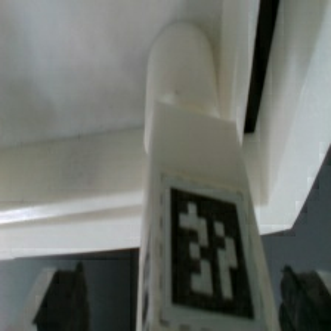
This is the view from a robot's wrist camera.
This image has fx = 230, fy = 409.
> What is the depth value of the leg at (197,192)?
71 millimeters.
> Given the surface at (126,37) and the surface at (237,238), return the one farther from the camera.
The surface at (126,37).
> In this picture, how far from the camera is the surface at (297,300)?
75 millimeters.
